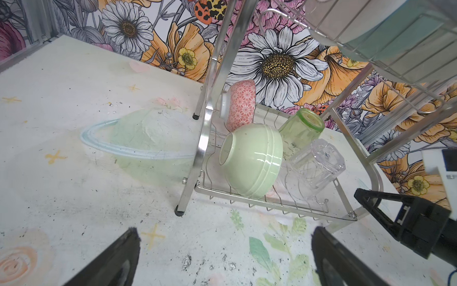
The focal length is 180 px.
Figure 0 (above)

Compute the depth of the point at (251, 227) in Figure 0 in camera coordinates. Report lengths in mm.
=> 323 millimetres.
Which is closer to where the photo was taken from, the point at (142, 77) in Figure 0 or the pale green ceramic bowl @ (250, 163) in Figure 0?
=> The pale green ceramic bowl @ (250, 163) in Figure 0.
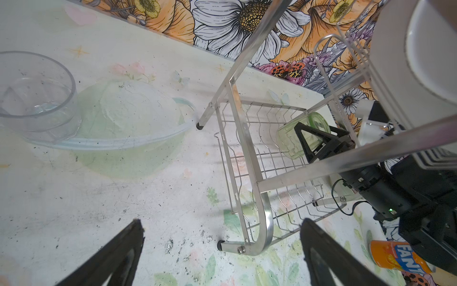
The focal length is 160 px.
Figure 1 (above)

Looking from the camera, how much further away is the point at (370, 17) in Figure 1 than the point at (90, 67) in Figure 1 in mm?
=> 198 millimetres.
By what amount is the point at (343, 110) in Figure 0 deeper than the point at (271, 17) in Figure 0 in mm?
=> 244 millimetres.
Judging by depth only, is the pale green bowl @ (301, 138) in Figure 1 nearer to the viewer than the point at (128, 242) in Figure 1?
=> No.
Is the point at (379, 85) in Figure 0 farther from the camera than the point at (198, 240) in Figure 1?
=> Yes.
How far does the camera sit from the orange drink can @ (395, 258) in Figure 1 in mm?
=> 430 millimetres.
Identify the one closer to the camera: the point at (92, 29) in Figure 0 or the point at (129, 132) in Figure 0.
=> The point at (129, 132) in Figure 0.
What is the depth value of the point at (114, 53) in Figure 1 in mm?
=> 341 millimetres.
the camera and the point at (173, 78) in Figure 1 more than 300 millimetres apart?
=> Yes.
